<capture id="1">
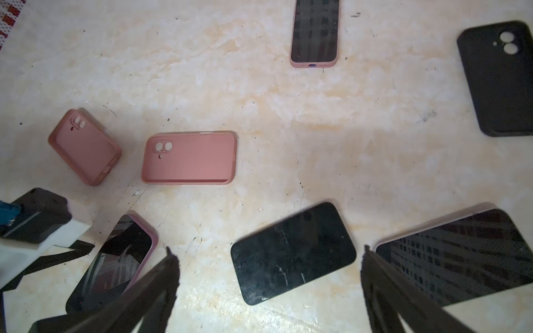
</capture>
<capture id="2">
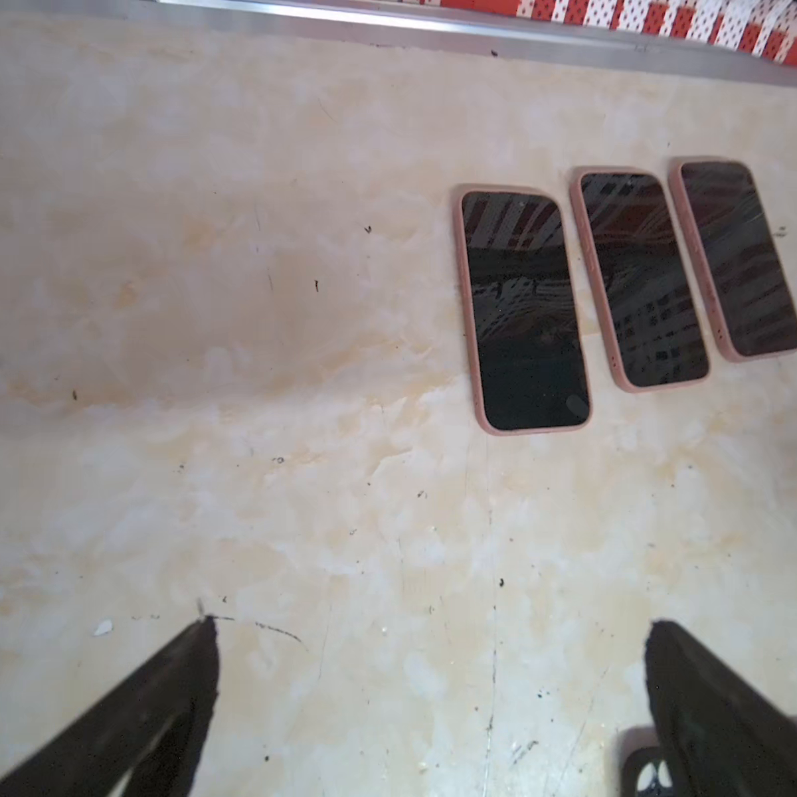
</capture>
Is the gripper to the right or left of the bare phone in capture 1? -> right
